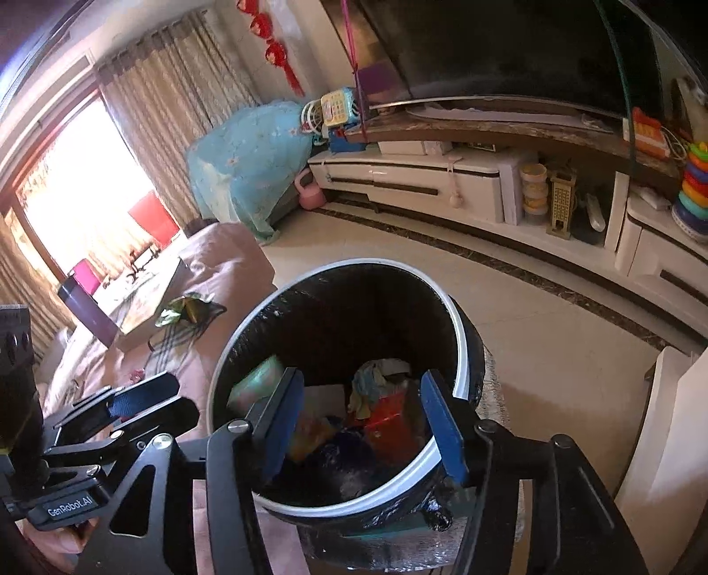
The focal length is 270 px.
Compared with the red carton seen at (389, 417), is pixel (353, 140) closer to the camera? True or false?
False.
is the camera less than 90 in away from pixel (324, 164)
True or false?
True.
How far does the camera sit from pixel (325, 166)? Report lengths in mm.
1258
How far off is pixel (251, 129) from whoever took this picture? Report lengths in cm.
129.9
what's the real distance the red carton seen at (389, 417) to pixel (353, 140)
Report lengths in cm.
112.0
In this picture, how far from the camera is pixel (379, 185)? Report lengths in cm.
107.1
